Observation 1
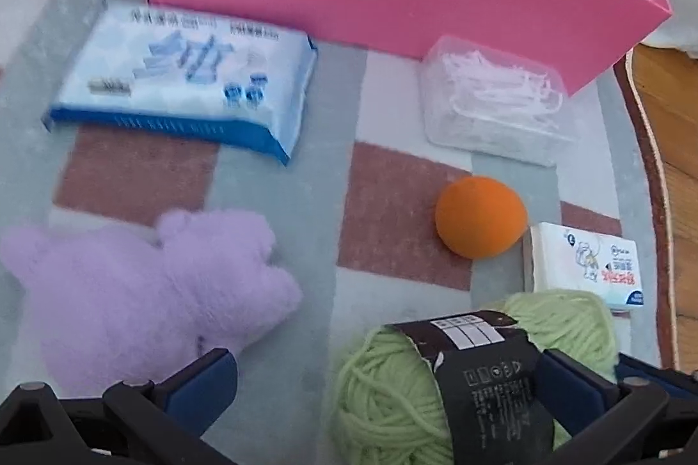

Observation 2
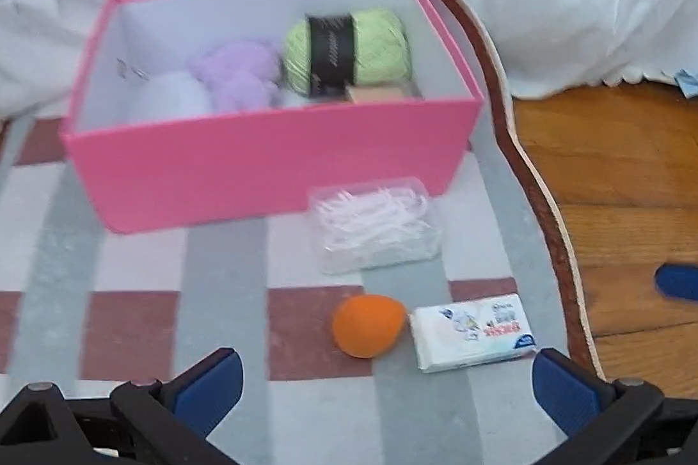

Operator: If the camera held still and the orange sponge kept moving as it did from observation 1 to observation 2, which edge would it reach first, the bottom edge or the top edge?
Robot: the bottom edge
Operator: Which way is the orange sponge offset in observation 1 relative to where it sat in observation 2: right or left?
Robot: right
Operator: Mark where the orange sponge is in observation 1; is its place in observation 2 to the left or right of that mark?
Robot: left
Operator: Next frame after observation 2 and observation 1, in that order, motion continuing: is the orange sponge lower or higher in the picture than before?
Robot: higher
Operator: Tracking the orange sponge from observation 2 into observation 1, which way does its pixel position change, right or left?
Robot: right
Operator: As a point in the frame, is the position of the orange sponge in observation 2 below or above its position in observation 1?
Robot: below
